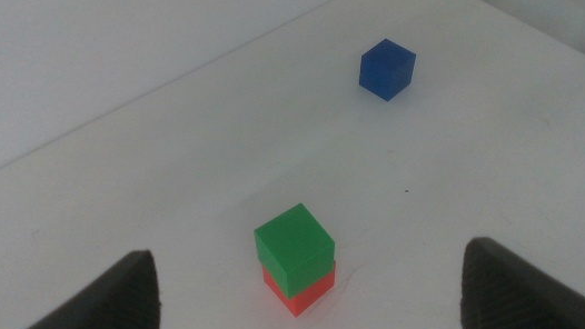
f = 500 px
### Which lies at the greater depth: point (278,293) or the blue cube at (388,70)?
the blue cube at (388,70)

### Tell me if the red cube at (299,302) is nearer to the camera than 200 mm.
no

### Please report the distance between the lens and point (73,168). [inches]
24.9 in

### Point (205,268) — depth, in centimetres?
52.9 cm

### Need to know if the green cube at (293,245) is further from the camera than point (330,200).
no

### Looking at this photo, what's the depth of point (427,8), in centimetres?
79.1 cm

